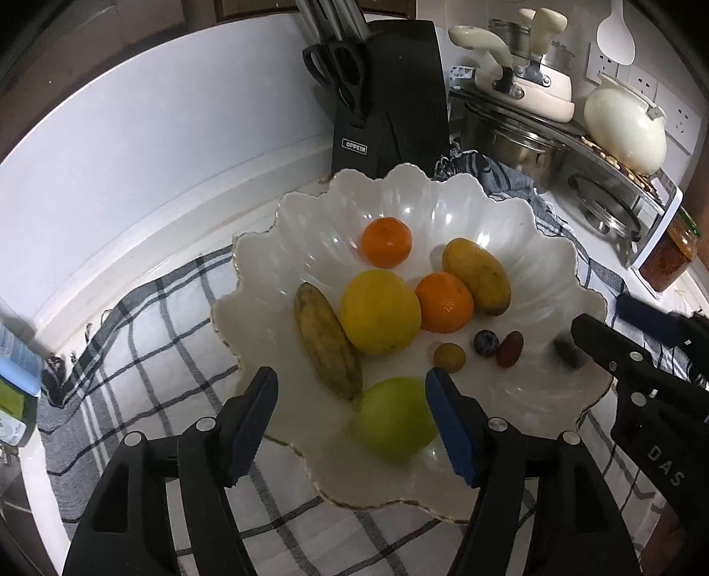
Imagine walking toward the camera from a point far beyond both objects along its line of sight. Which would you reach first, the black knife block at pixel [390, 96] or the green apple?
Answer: the black knife block
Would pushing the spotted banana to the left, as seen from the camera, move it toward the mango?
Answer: no
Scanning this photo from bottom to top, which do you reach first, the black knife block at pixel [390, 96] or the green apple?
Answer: the green apple
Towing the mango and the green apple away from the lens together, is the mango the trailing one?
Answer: no
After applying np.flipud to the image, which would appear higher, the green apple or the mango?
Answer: the green apple
